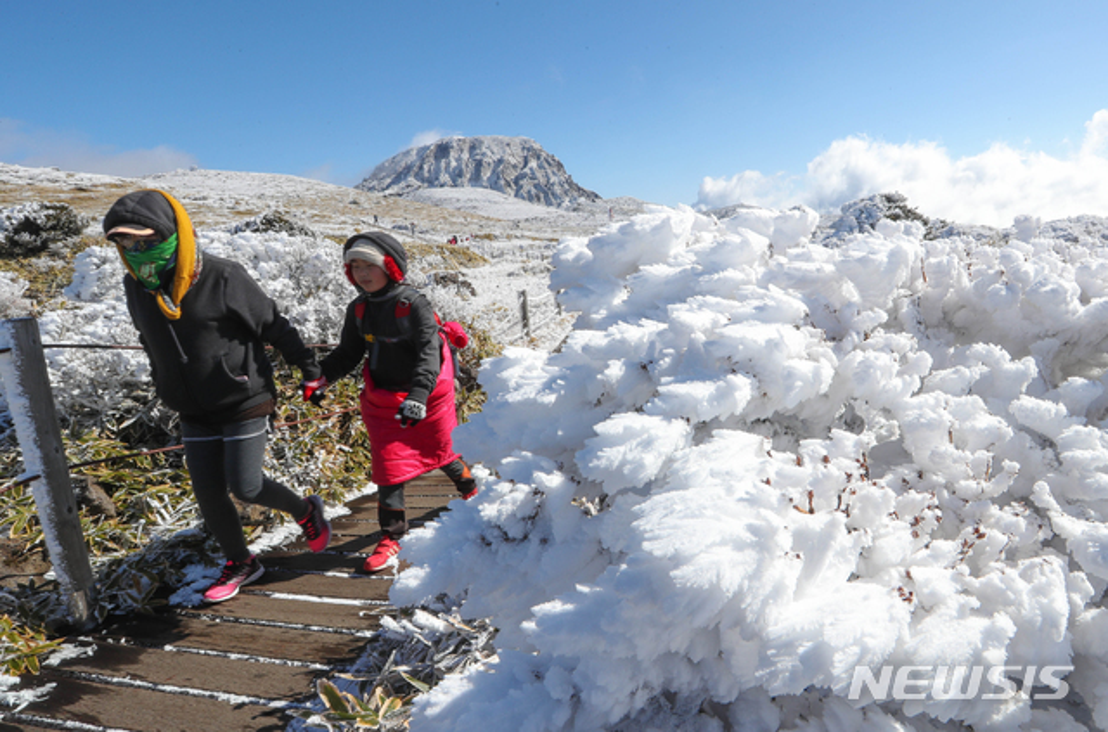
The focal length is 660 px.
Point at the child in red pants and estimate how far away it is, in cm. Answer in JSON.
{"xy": [395, 381], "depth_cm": 285.3}
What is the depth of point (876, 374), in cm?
143.2
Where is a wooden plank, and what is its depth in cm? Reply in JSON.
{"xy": [196, 670], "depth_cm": 218.2}
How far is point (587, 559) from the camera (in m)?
1.379
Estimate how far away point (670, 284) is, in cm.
164.1
